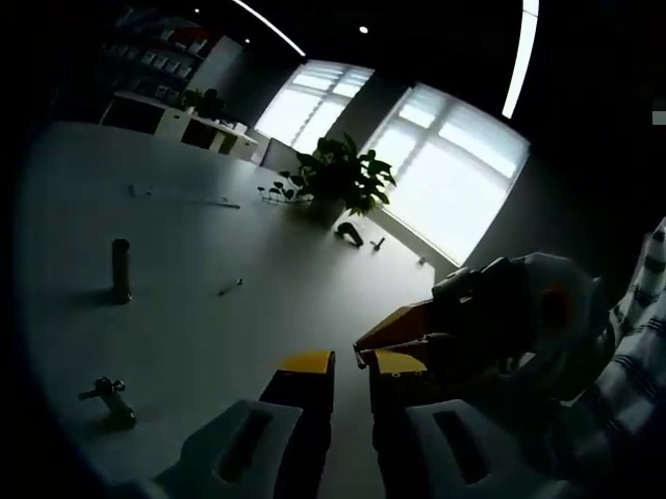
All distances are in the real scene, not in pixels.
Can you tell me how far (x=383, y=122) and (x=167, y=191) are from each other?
2.745 metres

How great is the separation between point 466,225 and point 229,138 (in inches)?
131.62

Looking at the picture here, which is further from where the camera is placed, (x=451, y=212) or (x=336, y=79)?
(x=336, y=79)

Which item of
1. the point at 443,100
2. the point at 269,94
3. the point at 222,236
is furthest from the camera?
the point at 269,94

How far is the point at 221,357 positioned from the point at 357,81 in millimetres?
3767

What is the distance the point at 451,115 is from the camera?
2117 millimetres

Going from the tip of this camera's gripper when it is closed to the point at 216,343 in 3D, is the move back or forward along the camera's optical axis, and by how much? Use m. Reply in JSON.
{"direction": "forward", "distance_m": 0.072}

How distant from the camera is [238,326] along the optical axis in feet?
0.741

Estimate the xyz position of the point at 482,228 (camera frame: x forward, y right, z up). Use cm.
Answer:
(208.6, 145.6, 29.2)

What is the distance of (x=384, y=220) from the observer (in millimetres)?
2514

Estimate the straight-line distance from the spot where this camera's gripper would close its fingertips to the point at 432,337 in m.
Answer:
0.054

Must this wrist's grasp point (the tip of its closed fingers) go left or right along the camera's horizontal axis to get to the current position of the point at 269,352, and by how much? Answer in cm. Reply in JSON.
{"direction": "left", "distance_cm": 9.4}

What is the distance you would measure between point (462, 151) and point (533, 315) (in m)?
2.646

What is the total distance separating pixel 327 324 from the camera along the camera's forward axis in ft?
1.104

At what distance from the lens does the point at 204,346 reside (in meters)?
0.173

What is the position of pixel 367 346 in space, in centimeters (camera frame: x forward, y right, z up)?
(12.9, 1.2, -5.7)

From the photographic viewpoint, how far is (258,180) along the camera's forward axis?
846 mm

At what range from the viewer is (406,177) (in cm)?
241.3

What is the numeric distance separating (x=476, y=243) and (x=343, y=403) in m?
2.372

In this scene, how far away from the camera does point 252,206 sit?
569 millimetres

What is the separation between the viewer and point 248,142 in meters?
2.621

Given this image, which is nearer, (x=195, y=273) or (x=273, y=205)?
(x=195, y=273)

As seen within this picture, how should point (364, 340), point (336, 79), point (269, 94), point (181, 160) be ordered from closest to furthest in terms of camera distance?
point (364, 340), point (181, 160), point (336, 79), point (269, 94)

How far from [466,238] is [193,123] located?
13.374 feet

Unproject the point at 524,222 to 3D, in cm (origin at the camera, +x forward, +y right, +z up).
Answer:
(184.3, 193.6, 35.2)

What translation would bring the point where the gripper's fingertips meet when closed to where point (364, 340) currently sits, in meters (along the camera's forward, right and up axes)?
(0.015, 0.007, 0.005)

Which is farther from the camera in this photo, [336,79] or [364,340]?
[336,79]
